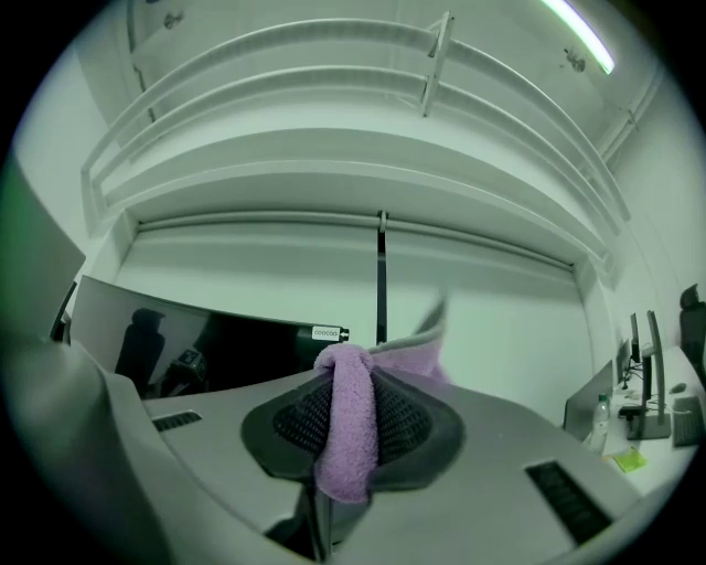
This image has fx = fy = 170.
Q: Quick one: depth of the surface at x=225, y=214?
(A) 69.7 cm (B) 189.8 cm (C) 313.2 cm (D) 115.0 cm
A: (A) 69.7 cm
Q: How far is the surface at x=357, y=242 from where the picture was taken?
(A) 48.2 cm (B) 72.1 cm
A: (B) 72.1 cm
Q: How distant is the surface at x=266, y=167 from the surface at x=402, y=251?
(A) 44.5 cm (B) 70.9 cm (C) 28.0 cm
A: (B) 70.9 cm
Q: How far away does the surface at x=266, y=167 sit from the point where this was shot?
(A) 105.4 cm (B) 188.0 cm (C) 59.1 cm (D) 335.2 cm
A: (C) 59.1 cm
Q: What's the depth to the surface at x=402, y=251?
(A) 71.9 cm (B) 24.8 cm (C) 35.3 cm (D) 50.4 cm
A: (A) 71.9 cm
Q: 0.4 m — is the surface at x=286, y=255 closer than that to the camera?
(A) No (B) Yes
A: (A) No
